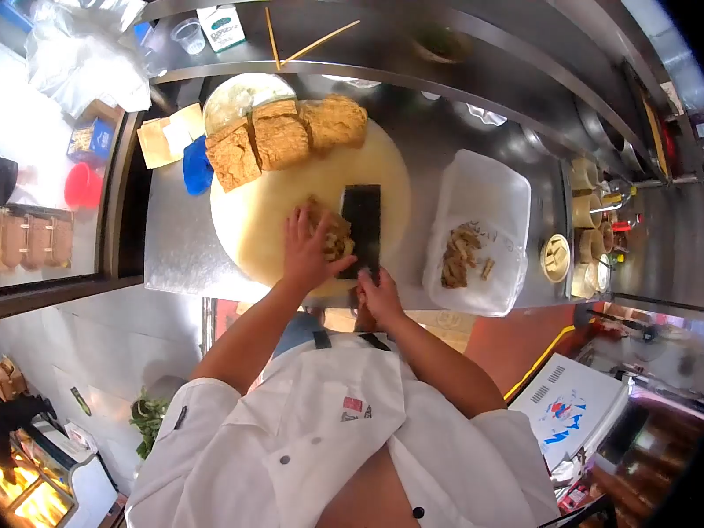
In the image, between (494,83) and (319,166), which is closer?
(319,166)

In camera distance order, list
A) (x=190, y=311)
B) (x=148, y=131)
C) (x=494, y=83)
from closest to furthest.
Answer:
(x=148, y=131) → (x=494, y=83) → (x=190, y=311)

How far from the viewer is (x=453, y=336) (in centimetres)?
171.4

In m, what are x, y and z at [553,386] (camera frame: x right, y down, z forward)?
(1.604, 0.975, 1.512)

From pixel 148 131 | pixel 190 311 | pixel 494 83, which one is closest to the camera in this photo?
pixel 148 131

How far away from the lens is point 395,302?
1.783ft

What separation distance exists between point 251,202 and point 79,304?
5.903ft

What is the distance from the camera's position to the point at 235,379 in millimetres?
406

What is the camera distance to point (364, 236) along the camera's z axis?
59.3 centimetres

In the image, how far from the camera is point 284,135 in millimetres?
504

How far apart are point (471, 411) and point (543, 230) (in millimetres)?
792

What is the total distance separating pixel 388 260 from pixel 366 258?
0.077m

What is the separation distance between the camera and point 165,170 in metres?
0.585

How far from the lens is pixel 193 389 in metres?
0.298

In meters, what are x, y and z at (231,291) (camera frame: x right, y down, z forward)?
(-0.689, 0.166, 1.441)

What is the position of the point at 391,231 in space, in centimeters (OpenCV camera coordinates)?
(9.2, -7.5, 63.1)

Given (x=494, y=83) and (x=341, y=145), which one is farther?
(x=494, y=83)

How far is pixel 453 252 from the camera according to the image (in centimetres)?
67.9

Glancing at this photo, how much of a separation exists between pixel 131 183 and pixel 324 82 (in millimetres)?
669

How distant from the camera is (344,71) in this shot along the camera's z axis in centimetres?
62.3

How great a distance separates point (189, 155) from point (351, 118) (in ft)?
1.417

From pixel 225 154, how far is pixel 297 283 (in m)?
0.324
